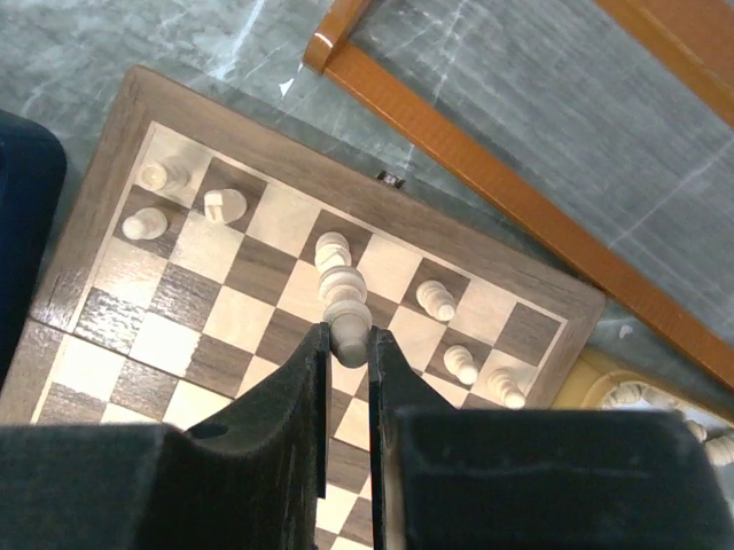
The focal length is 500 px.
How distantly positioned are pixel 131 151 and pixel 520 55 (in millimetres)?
218

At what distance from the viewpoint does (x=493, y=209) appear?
298mm

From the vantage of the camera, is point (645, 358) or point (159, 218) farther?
point (645, 358)

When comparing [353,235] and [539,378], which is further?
[539,378]

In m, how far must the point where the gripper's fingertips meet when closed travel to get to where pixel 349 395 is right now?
0.147

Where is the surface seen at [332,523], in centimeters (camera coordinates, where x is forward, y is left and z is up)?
(30.3, 2.1, -15.1)

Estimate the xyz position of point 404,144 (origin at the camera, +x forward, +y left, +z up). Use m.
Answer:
(0.286, -0.022, 0.075)

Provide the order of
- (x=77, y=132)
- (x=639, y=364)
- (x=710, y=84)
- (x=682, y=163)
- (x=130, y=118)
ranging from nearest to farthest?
(x=710, y=84)
(x=130, y=118)
(x=77, y=132)
(x=682, y=163)
(x=639, y=364)

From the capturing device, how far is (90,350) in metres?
0.270

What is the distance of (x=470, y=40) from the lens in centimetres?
27.7

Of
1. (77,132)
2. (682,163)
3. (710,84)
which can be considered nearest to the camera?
(710,84)

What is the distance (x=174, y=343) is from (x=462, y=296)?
161 millimetres

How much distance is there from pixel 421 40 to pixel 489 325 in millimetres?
165

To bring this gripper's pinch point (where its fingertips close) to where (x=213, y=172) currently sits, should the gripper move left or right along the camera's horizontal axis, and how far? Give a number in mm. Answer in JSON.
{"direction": "left", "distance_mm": 76}

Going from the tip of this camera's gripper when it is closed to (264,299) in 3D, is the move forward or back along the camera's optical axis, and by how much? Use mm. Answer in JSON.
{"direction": "forward", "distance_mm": 123}

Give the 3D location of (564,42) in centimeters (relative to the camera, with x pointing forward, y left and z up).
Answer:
(28.1, -11.3, 13.3)

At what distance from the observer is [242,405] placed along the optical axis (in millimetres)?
87

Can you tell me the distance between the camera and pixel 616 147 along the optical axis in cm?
29.6

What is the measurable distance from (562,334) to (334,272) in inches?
7.02

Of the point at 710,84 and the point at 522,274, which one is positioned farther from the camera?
the point at 522,274

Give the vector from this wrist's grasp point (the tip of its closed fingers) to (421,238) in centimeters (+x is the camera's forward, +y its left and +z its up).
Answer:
(12.4, -3.3, 3.8)

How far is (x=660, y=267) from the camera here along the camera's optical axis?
31.4 cm

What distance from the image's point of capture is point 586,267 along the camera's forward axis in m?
0.283

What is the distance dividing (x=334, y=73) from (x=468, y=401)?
7.77 inches

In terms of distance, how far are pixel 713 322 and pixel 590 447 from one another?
1.191 ft

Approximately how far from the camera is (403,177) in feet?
0.952

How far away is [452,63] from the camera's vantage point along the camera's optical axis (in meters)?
0.279
